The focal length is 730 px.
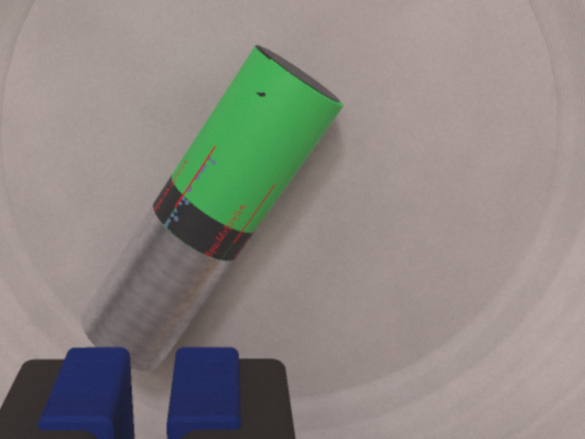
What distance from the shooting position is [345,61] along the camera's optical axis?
0.502 ft

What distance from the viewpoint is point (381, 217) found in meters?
0.165

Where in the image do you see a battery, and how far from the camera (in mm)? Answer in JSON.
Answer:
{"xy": [209, 207], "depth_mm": 140}

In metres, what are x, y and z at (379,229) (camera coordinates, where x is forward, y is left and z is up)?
(0.166, -0.019, -0.002)

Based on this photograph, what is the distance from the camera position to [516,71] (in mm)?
156

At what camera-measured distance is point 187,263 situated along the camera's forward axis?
143 millimetres

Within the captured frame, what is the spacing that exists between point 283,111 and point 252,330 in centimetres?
6.0

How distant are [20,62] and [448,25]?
0.293ft

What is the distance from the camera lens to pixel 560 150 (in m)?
0.162

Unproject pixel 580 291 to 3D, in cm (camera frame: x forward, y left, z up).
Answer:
(16.8, -6.4, -1.6)

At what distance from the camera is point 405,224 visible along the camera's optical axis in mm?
166

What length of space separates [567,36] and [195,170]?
0.263 ft

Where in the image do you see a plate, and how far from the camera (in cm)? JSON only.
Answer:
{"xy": [377, 277], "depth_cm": 17.0}

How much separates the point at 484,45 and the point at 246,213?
2.38 inches

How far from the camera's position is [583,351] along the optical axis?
17.0 centimetres

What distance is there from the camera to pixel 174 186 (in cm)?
14.3
